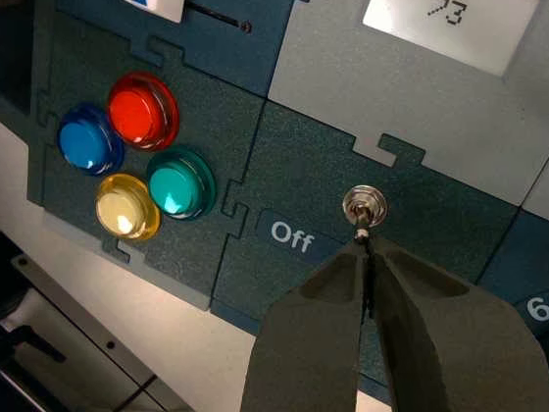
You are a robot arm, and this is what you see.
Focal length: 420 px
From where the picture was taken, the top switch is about 16 cm away.
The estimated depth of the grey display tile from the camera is 13 cm.
